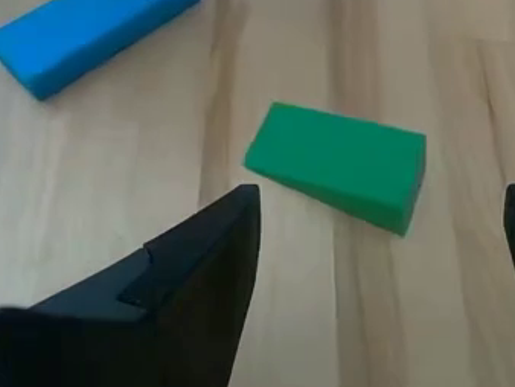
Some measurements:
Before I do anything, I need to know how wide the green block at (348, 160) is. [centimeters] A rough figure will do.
3 cm

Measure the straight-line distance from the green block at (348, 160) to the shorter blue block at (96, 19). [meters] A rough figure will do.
0.10 m

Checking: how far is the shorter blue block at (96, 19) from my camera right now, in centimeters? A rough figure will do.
18 cm

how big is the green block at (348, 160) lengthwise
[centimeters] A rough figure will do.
6 cm

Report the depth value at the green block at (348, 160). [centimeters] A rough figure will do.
17 cm

